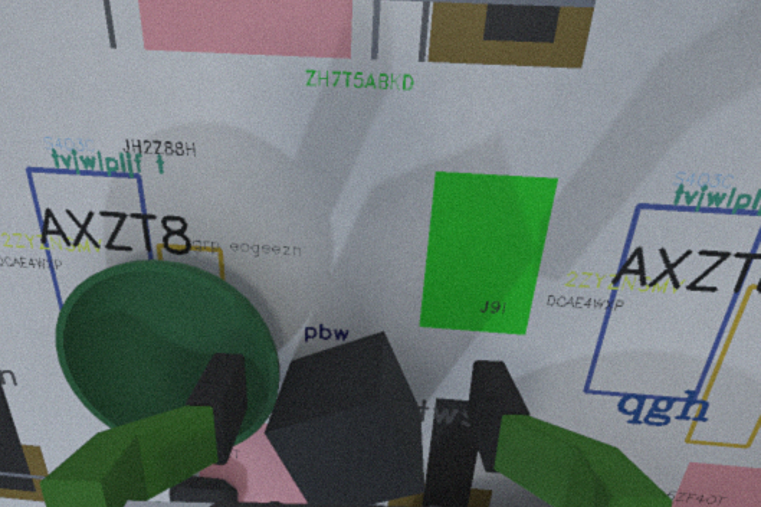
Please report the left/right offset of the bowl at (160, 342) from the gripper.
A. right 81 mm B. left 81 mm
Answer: B
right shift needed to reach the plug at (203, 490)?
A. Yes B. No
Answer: B
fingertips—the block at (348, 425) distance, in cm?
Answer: 1.5 cm
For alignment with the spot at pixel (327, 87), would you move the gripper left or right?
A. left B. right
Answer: A
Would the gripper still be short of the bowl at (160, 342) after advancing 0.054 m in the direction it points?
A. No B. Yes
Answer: A
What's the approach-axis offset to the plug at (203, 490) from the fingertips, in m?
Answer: 0.028 m
